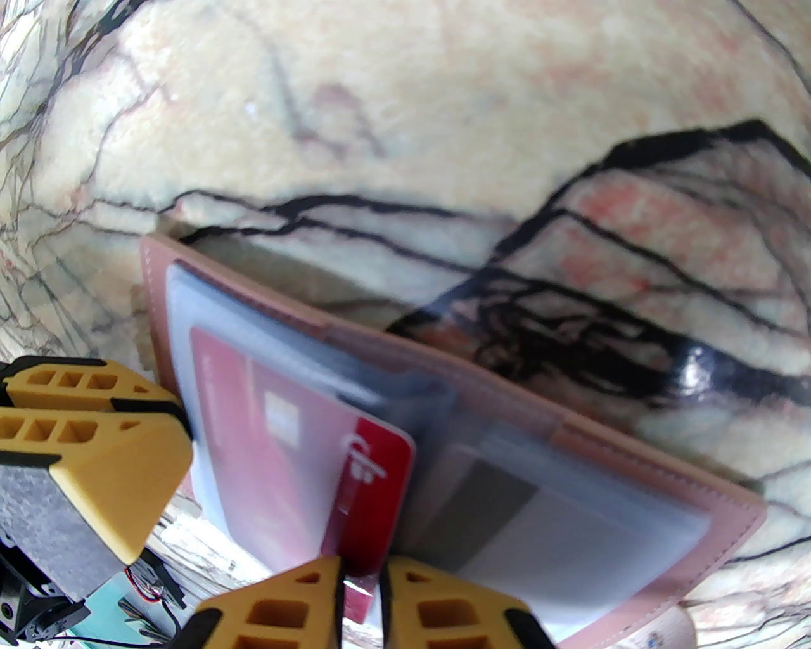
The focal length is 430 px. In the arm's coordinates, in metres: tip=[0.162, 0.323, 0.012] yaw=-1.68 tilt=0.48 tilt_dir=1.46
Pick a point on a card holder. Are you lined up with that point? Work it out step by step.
Card holder: at (154, 292)
Spot straight below the gripper: (376, 539)
Gap right in the image ≈ -0.068 m
Gap up in the image ≈ 0.046 m
Image right, in the arm's axes = (cos(yaw), sin(yaw)) = (cos(-1.68), sin(-1.68)) = (-0.109, -0.994)
Image up, in the arm's axes = (-sin(yaw), cos(yaw)) = (0.994, -0.109)
Move = gap right * image right + gap up * image up = -0.068 * (-0.109, -0.994) + 0.046 * (0.994, -0.109) = (0.053, 0.063) m
Goal = tip + move = (0.162, 0.323) + (0.053, 0.063) = (0.215, 0.386) m
Length of the move = sqrt(0.053^2 + 0.063^2) = 0.082 m
Lined up (within 0.02 m)? 0.082 >= 0.02, so no
